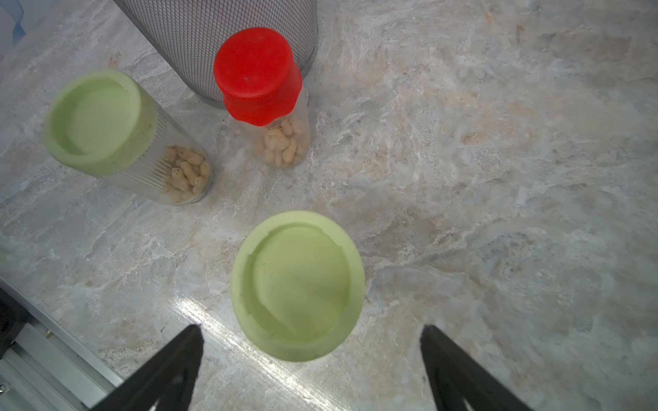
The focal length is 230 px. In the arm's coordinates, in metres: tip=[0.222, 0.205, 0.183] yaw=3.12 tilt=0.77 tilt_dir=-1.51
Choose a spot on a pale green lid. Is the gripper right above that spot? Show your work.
Pale green lid: at (298, 280)
Going straight down, the gripper lands at: (321, 321)
Gap right in the picture ~ -0.013 m
Gap up in the picture ~ 0.022 m
Picture right, in the arm's axes = (cos(yaw), sin(yaw)) = (cos(3.12), sin(3.12)) = (-1.000, 0.022)
Picture up, in the arm's axes = (-sin(yaw), cos(yaw)) = (-0.022, -1.000)
Move = gap right * picture right + gap up * picture up = -0.013 * (-1.000, 0.022) + 0.022 * (-0.022, -1.000) = (0.013, -0.022) m
New position = tip + move = (0.222, 0.205) + (0.013, -0.022) = (0.235, 0.183) m
Length of the move = sqrt(0.013**2 + (-0.022)**2) = 0.026 m
Lined up (within 0.02 m)? 0.026 >= 0.02, so no
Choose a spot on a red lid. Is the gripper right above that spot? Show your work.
Red lid: at (257, 72)
Going straight down, the gripper lands at: (321, 321)
Gap right in the picture ~ -0.050 m
Gap up in the picture ~ 0.169 m
Picture right, in the arm's axes = (cos(yaw), sin(yaw)) = (cos(3.12), sin(3.12)) = (-1.000, 0.022)
Picture up, in the arm's axes = (-sin(yaw), cos(yaw)) = (-0.022, -1.000)
Move = gap right * picture right + gap up * picture up = -0.050 * (-1.000, 0.022) + 0.169 * (-0.022, -1.000) = (0.046, -0.170) m
New position = tip + move = (0.222, 0.205) + (0.046, -0.170) = (0.268, 0.035) m
Length of the move = sqrt(0.046**2 + (-0.170)**2) = 0.176 m
Lined up (within 0.02 m)? 0.176 >= 0.02, so no
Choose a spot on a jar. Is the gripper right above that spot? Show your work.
Jar: at (110, 133)
Going straight down, the gripper lands at: (321, 321)
Gap right in the picture ~ -0.162 m
Gap up in the picture ~ 0.122 m
Picture right, in the arm's axes = (cos(yaw), sin(yaw)) = (cos(3.12), sin(3.12)) = (-1.000, 0.022)
Picture up, in the arm's axes = (-sin(yaw), cos(yaw)) = (-0.022, -1.000)
Move = gap right * picture right + gap up * picture up = -0.162 * (-1.000, 0.022) + 0.122 * (-0.022, -1.000) = (0.159, -0.126) m
New position = tip + move = (0.222, 0.205) + (0.159, -0.126) = (0.381, 0.079) m
Length of the move = sqrt(0.159**2 + (-0.126)**2) = 0.203 m
Lined up (within 0.02 m)? 0.203 >= 0.02, so no
